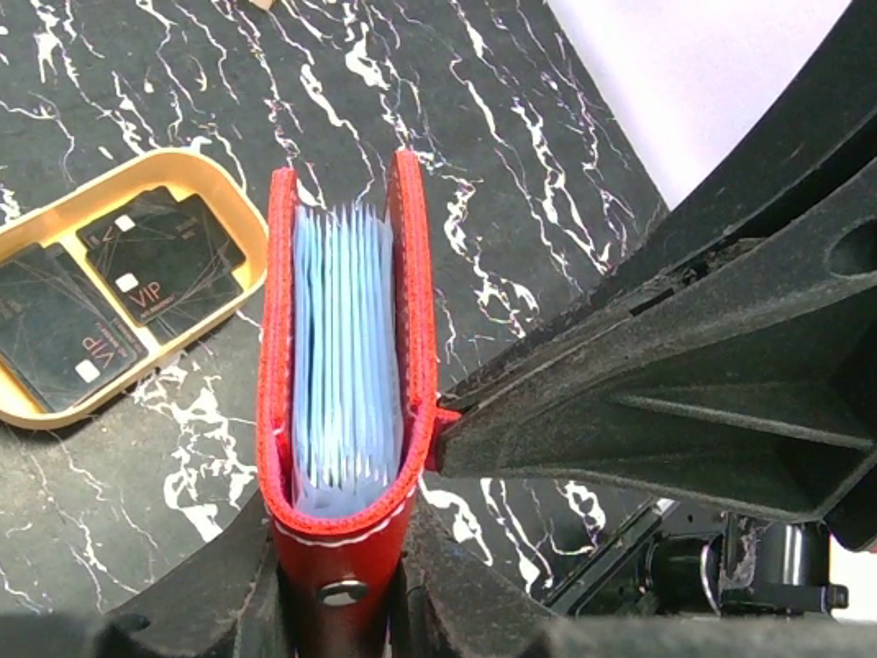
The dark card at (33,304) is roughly 9cm across.
